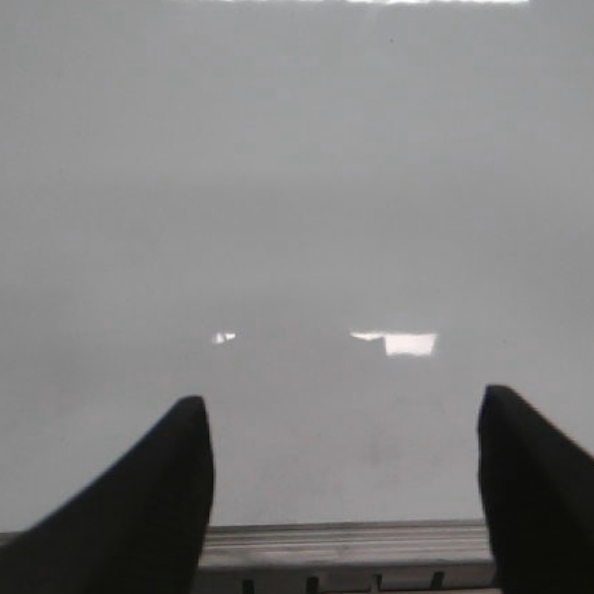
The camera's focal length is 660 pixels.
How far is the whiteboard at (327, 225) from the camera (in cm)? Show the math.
Physical span ≈ 24.6 cm
Edges: (327, 0), (327, 521)
Span in the image = 521 − 0 = 521 px
Depth = focal length × physical span ÷ span in the image = 660 × 24.6 ÷ 521 = 31.2 cm
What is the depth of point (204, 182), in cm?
31.2
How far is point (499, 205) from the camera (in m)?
0.324
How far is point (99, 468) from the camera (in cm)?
30.4
